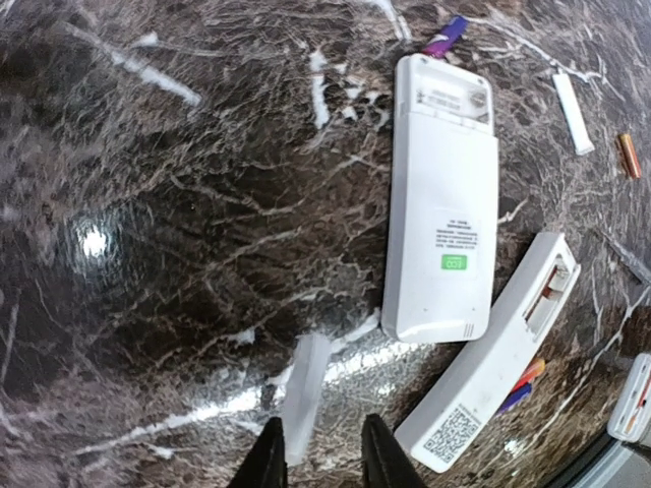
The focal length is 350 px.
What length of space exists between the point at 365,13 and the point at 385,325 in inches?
6.13

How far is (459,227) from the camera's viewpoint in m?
0.15

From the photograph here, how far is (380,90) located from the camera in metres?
0.15

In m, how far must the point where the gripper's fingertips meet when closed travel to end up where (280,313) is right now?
0.06

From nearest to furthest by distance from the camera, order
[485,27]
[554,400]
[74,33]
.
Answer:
[74,33], [485,27], [554,400]

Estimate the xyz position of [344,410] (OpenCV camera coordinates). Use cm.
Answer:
(1.3, 7.9, 15.5)

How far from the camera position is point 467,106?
0.503 ft

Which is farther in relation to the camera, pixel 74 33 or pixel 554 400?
pixel 554 400

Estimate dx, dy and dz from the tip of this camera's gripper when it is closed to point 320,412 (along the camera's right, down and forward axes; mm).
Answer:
(-1, 25, 59)

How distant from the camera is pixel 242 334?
0.464ft

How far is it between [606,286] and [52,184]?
36.9cm

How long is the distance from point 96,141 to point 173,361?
0.323ft

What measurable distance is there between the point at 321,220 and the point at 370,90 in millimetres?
67

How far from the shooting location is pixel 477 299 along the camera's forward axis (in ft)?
0.50

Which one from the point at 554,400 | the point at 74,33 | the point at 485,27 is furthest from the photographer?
the point at 554,400

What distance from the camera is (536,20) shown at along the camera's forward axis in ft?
0.63

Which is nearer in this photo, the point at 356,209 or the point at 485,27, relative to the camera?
the point at 356,209

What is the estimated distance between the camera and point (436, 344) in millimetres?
168

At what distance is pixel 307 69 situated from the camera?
0.478ft

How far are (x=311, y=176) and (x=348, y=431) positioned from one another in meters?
0.12

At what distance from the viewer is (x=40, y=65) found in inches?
4.37

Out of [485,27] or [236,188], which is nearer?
[236,188]

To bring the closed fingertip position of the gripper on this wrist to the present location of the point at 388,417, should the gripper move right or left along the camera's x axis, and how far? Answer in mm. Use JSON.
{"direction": "right", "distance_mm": 34}

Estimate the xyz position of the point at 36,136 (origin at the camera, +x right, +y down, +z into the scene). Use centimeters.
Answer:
(-12.3, -4.8, 11.3)

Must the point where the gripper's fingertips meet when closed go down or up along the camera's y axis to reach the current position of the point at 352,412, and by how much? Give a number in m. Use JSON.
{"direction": "down", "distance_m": 0.027}

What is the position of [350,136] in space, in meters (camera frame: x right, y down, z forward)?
(0.015, -0.049, 0.152)

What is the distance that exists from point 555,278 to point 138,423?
0.24 meters
